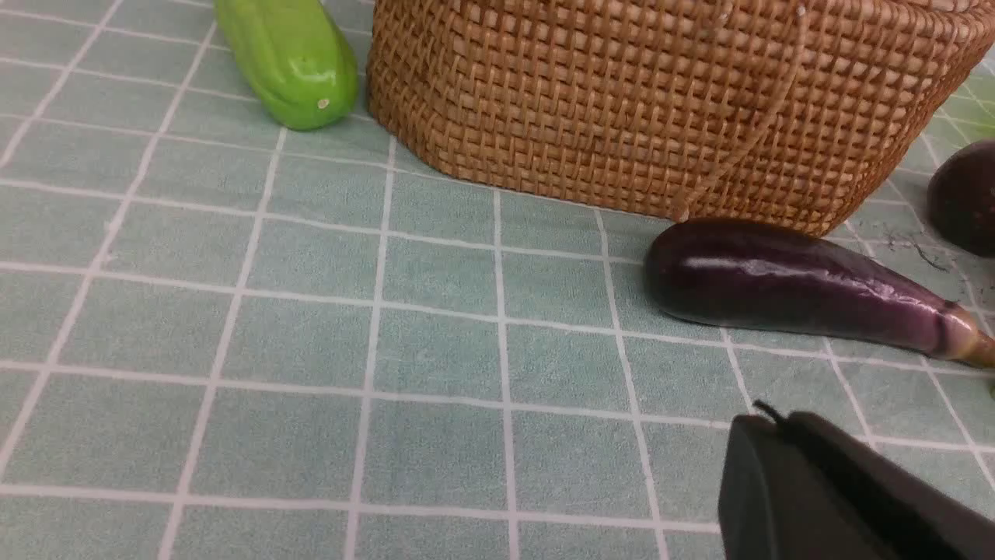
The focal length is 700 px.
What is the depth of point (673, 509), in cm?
23.4
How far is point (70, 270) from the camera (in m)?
0.244
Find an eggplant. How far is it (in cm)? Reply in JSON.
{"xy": [801, 288], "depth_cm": 28.8}
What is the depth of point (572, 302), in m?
0.295
